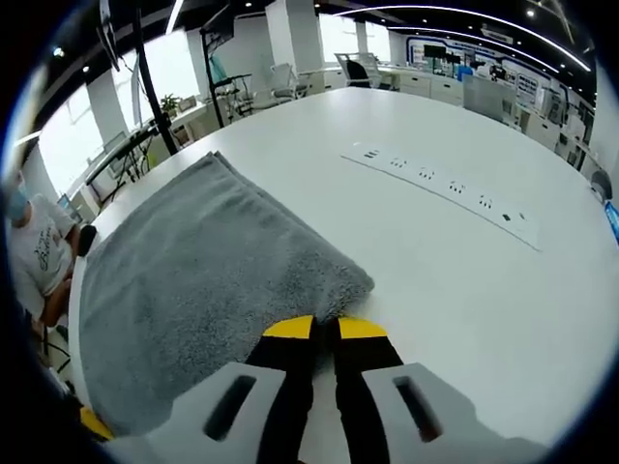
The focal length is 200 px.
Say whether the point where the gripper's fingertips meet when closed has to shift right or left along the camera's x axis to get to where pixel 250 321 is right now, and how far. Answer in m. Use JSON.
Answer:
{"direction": "left", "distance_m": 0.058}

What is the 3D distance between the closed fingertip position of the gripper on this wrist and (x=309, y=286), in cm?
2.3

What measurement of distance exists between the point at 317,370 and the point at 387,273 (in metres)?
0.086

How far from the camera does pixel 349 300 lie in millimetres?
122

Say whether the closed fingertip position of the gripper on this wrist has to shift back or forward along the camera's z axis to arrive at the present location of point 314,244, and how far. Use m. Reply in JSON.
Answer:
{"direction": "forward", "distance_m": 0.028}

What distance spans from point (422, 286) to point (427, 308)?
18 mm

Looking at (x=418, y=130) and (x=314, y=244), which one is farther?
(x=418, y=130)

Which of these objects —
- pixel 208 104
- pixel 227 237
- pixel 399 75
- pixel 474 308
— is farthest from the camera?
pixel 399 75

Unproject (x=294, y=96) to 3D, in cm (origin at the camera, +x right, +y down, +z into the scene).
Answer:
(-37.4, -188.0, 254.2)

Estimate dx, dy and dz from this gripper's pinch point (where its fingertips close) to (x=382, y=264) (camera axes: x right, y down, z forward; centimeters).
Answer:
(3.7, -2.5, 2.4)

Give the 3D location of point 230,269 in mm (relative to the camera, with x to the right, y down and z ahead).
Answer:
(-72, 36, 151)

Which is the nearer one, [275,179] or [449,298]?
[449,298]

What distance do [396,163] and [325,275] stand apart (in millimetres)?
192

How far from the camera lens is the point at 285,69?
241.1 cm

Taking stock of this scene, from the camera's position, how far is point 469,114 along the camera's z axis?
1.496 ft

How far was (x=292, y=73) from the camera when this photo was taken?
244.4 centimetres

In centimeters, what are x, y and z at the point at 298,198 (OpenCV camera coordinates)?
(-2.4, -2.9, 22.1)

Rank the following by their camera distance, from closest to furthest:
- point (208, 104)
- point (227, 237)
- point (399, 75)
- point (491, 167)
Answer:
point (227, 237) < point (491, 167) < point (208, 104) < point (399, 75)

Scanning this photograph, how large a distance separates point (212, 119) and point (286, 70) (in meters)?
1.610

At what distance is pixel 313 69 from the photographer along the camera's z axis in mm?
3335

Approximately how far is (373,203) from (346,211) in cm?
3.0

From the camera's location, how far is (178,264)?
159 mm

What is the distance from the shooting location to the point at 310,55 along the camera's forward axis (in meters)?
3.114

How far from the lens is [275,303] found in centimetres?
12.7

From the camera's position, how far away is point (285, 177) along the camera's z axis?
0.840 feet

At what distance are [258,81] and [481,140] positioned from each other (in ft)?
15.393

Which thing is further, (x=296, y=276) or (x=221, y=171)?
(x=221, y=171)
